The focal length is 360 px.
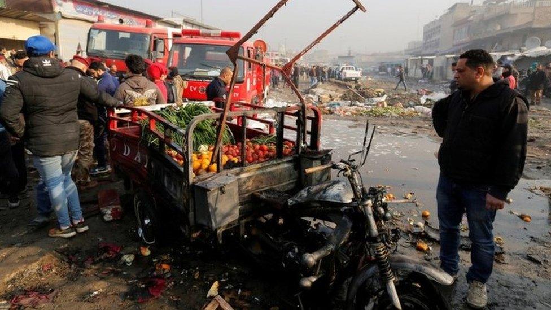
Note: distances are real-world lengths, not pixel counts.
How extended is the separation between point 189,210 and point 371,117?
12673 mm

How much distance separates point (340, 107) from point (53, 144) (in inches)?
547

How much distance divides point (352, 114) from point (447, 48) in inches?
2423

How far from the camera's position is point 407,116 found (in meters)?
14.6

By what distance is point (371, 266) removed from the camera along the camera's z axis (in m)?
2.52

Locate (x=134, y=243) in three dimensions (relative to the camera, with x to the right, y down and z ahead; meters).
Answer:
(-1.66, 1.04, 4.19)

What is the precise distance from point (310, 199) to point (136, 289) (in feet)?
6.13

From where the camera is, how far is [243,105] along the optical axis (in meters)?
5.07

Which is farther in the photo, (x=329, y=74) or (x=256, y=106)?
(x=329, y=74)

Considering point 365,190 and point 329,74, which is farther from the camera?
point 329,74

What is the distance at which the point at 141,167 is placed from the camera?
13.7ft

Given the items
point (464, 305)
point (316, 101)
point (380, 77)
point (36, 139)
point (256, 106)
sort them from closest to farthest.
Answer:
point (464, 305)
point (36, 139)
point (256, 106)
point (316, 101)
point (380, 77)

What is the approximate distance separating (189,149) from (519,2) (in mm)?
61110

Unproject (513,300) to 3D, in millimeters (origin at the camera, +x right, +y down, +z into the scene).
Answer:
(2186, 1338, 3275)

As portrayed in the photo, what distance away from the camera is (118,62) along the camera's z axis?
1020 centimetres

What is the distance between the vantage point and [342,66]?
3800 cm

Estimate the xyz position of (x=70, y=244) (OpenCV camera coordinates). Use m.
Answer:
(-2.37, 1.03, 4.12)

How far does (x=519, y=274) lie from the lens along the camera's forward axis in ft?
12.1

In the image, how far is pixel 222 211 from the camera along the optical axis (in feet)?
10.1

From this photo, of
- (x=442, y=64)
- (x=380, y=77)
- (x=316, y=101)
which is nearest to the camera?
(x=316, y=101)

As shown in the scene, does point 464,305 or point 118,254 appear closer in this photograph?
point 464,305

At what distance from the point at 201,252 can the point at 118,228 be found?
1313 millimetres

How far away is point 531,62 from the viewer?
24000 mm
